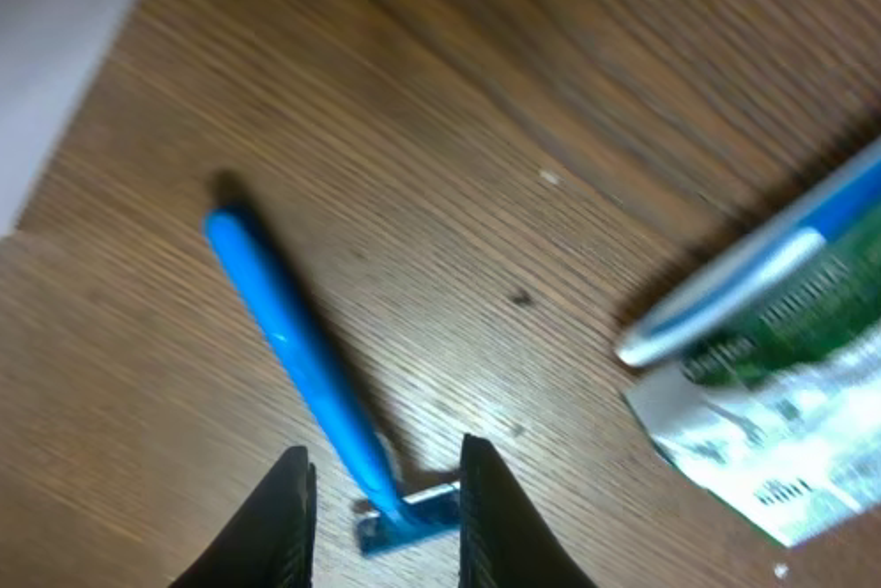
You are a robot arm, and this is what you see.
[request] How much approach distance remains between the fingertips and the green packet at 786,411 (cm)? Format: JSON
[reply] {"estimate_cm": 2.5}
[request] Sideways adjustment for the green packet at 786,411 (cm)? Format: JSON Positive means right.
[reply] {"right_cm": 8.9}
